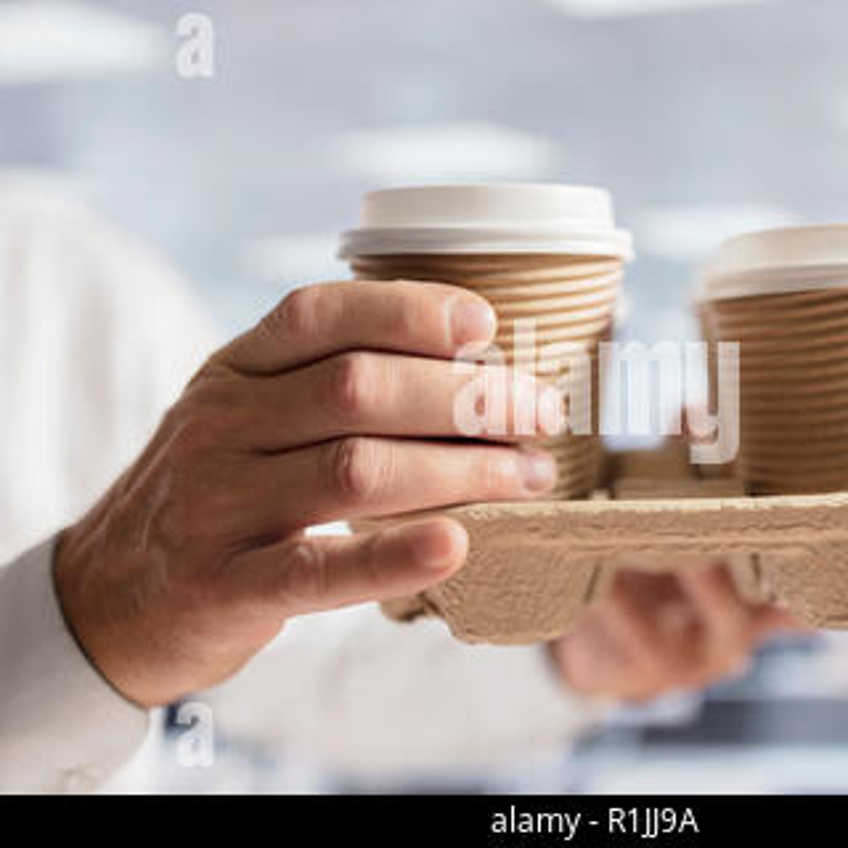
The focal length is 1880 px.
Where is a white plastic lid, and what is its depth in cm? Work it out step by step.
Pixel: (488, 221)
Endpoints: (340, 237), (626, 231)
Size in the image = sqrt((626 - 340)**2 + (237 - 231)**2) = 286 px
Real size ~ 8.9 cm
Depth = focal length * real size / size in the image = 1880 * 8.9 / 286 = 58.5 cm
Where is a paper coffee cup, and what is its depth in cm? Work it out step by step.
Pixel: (520, 282)
Endpoints: (425, 186), (602, 470)
Size in the image = sqrt((602 - 425)**2 + (470 - 186)**2) = 335 px
Real size ~ 10.4 cm
Depth = focal length * real size / size in the image = 1880 * 10.4 / 335 = 58.4 cm
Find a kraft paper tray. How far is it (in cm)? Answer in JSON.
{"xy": [751, 533], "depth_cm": 57.8}
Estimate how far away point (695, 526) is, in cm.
57.3
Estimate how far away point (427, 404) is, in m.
0.558
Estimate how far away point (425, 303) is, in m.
0.554
